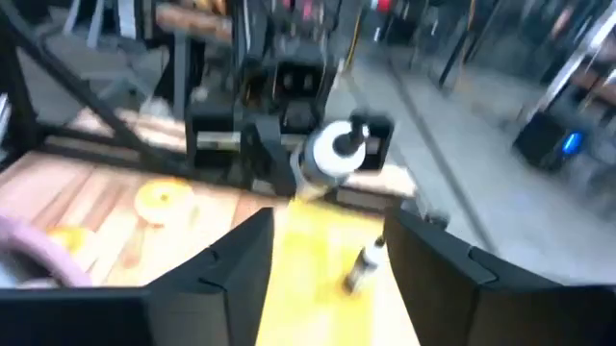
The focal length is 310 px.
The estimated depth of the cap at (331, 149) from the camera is 0.17 metres.
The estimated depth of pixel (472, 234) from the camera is 2.01 metres.
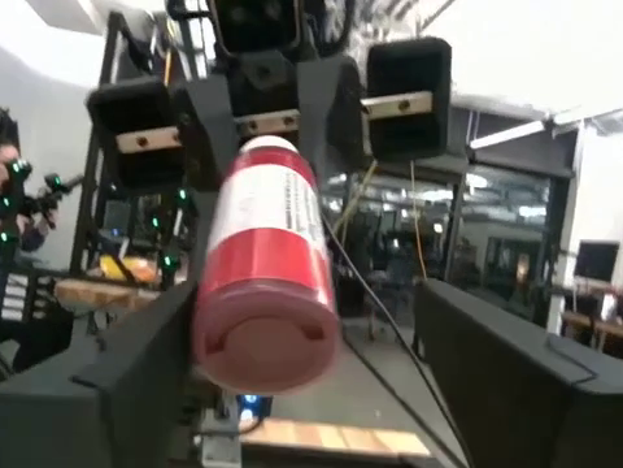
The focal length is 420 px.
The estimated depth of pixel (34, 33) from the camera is 3.19 metres.
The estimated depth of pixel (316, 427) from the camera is 0.72 metres.
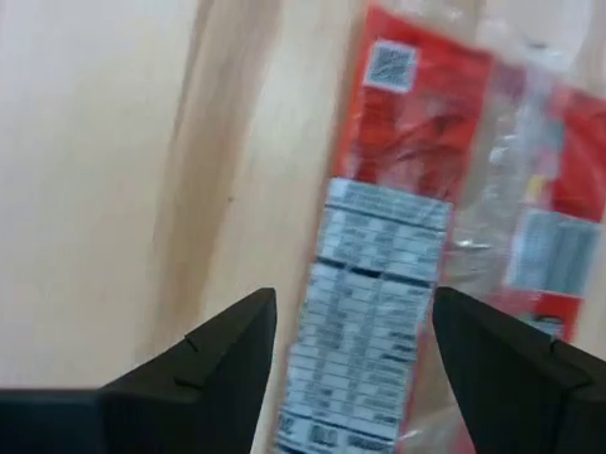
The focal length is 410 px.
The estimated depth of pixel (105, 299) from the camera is 0.12 metres.
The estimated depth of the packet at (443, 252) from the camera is 0.14 metres.
